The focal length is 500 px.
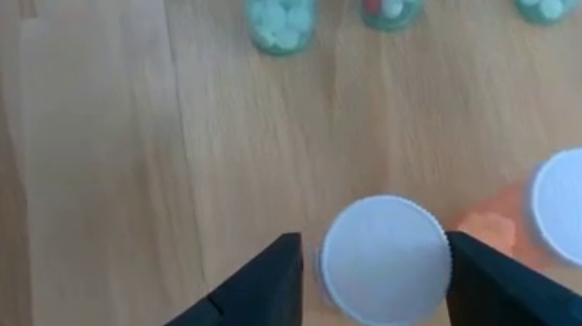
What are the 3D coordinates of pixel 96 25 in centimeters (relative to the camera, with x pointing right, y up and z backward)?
(-12.8, 9.2, -34.3)

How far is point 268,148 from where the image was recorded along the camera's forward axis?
167 millimetres

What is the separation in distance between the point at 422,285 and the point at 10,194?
28.9 centimetres

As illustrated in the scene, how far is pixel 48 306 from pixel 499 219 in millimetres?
263

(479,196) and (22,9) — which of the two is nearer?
(479,196)

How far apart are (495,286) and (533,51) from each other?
0.132 metres

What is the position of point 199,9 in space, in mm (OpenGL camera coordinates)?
(-32, 55, -181)

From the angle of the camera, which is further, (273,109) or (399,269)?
(273,109)

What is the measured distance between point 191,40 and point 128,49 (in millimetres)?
179

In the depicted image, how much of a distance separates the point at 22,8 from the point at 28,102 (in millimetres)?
68

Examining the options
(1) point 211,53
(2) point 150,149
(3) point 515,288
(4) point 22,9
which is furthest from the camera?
(4) point 22,9

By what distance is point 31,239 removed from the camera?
0.304m

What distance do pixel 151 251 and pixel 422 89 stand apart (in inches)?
7.84

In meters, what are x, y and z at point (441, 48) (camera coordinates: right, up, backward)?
(0.055, 0.042, -0.178)

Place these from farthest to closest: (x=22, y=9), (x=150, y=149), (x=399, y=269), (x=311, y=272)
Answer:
(x=22, y=9)
(x=150, y=149)
(x=311, y=272)
(x=399, y=269)

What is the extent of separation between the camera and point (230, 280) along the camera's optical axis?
81 millimetres

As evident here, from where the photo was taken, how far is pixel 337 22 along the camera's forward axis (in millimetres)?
180

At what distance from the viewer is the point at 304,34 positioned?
172 mm

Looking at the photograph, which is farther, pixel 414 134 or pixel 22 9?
pixel 22 9

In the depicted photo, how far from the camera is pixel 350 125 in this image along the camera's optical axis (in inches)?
6.69

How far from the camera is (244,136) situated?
0.553 ft

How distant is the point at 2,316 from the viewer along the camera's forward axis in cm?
29.2

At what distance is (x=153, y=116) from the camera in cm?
32.7
